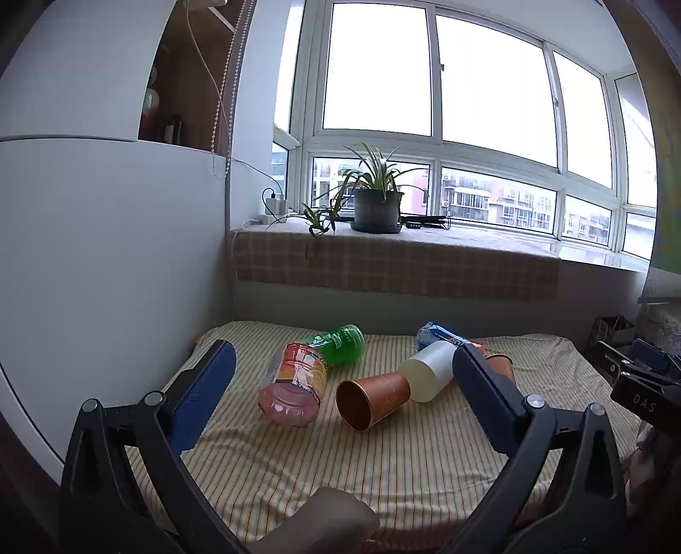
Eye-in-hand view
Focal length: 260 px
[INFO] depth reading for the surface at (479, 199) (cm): 122
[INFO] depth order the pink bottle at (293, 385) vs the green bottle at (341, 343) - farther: green bottle
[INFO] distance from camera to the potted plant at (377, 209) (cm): 65
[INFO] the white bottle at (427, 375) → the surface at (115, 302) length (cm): 46
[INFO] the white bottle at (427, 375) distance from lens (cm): 32
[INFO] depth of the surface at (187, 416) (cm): 6
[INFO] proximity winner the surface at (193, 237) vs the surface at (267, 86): surface at (193, 237)
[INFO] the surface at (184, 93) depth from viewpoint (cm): 48
